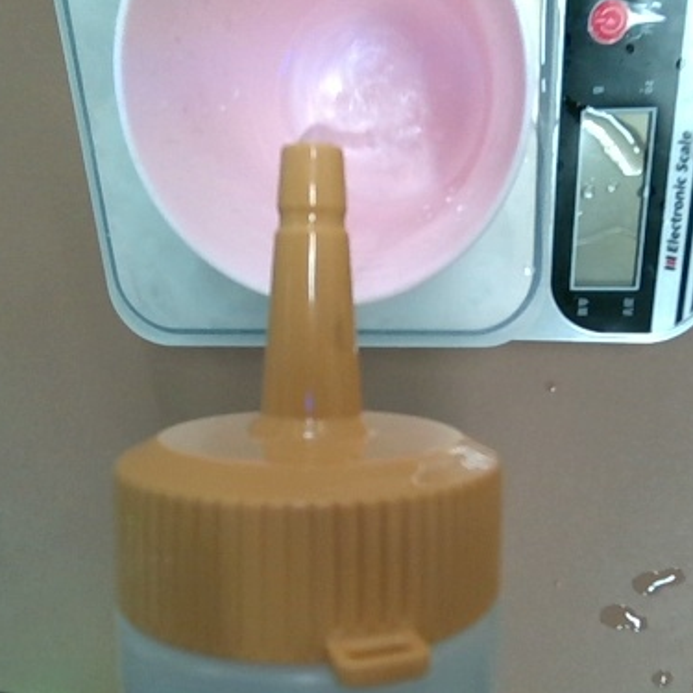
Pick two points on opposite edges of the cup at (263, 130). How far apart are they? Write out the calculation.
Physical size ≈ 7.7 cm
Opposite edges: (124, 130), (522, 130)
Size in pixels = 522 − 124 = 398 px
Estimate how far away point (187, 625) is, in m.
0.08
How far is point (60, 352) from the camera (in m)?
0.30
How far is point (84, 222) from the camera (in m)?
0.28
